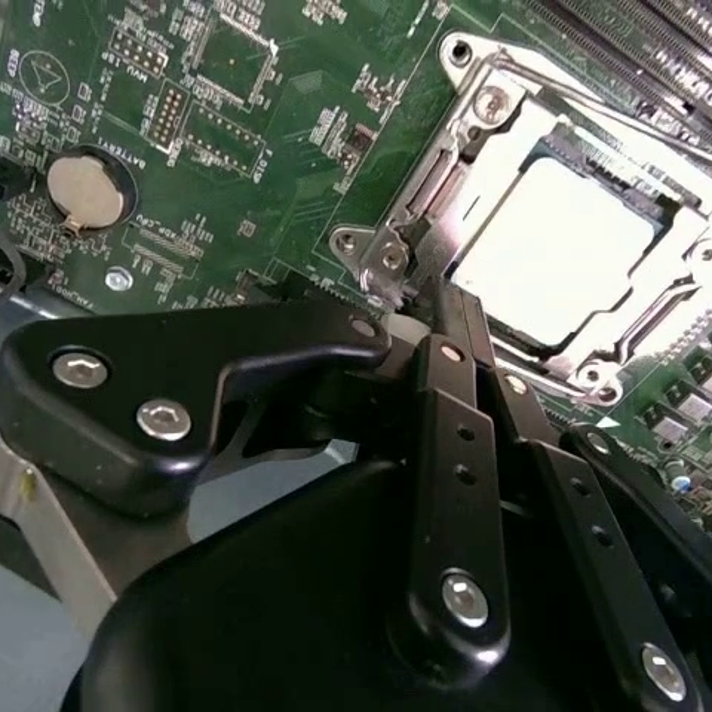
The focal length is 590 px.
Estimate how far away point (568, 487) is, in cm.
9.1
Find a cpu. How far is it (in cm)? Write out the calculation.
Location: (561, 254)
Edges: (507, 326), (604, 190)
Apparent span = sqrt((604 - 507)**2 + (326 - 190)**2) = 167 px
Real span ~ 4.4 cm
Distance from the camera = focal length * real span / apparent span = 590 * 4.4 / 167 = 15.5 cm
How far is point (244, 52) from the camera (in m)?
0.14
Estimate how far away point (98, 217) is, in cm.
15.8
